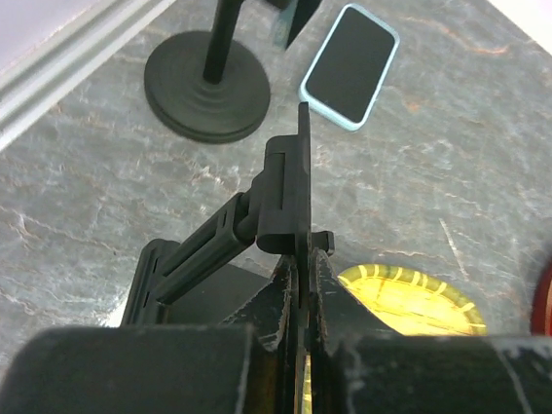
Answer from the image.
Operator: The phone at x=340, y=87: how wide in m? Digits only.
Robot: 0.076
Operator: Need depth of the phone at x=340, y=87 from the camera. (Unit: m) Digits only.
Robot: 0.395
